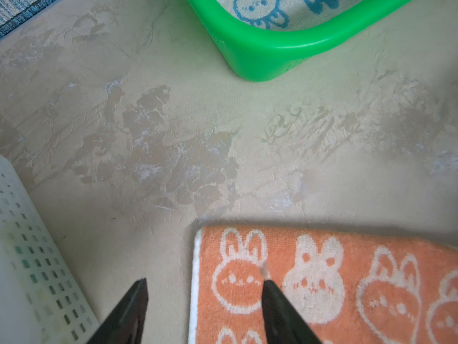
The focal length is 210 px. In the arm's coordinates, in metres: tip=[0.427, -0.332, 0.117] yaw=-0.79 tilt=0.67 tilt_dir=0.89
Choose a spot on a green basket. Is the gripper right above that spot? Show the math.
Green basket: at (261, 53)
Where the gripper would land: (211, 235)
Error right in the picture ≈ 0.035 m
Error up in the picture ≈ 0.110 m
Picture right, in the arm's axes = (cos(yaw), sin(yaw)) = (cos(-0.79), sin(-0.79)) = (0.704, -0.710)
Picture up, in the arm's axes = (-sin(yaw), cos(yaw)) = (0.710, 0.704)
Move = error right × picture right + error up × picture up = 0.035 × (0.704, -0.710) + 0.110 × (0.710, 0.704) = (0.103, 0.053) m
New position = tip + move = (0.427, -0.332) + (0.103, 0.053) = (0.530, -0.279) m
Length of the move = √(0.103² + 0.053²) = 0.116 m
Lined up (within 0.02 m)? 0.116 ≥ 0.02, so no
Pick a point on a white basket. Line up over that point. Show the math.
White basket: at (34, 307)
Where the gripper would land: (211, 235)
Error right in the picture ≈ -0.098 m
Error up in the picture ≈ -0.028 m
Picture right, in the arm's axes = (cos(yaw), sin(yaw)) = (cos(-0.79), sin(-0.79)) = (0.704, -0.710)
Picture up, in the arm's axes = (-sin(yaw), cos(yaw)) = (0.710, 0.704)
Move = error right × picture right + error up × picture up = -0.098 × (0.704, -0.710) + (-0.028) × (0.710, 0.704) = (-0.089, 0.050) m
New position = tip + move = (0.427, -0.332) + (-0.089, 0.050) = (0.338, -0.282) m
Length of the move = √((-0.089)² + 0.050²) = 0.102 m
Lined up to begin with (within 0.02 m)? 0.102 ≥ 0.02, so no
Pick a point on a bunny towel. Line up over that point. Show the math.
Bunny towel: at (373, 290)
Where the gripper would land: (211, 235)
Error right in the picture ≈ 0.130 m
Error up in the picture ≈ -0.038 m
Picture right, in the arm's axes = (cos(yaw), sin(yaw)) = (cos(-0.79), sin(-0.79)) = (0.704, -0.710)
Picture up, in the arm's axes = (-sin(yaw), cos(yaw)) = (0.710, 0.704)
Move = error right × picture right + error up × picture up = 0.130 × (0.704, -0.710) + (-0.038) × (0.710, 0.704) = (0.065, -0.119) m
New position = tip + move = (0.427, -0.332) + (0.065, -0.119) = (0.492, -0.451) m
Length of the move = √(0.065² + (-0.119)²) = 0.136 m
Lined up to begin with (within 0.02 m)? 0.136 ≥ 0.02, so no
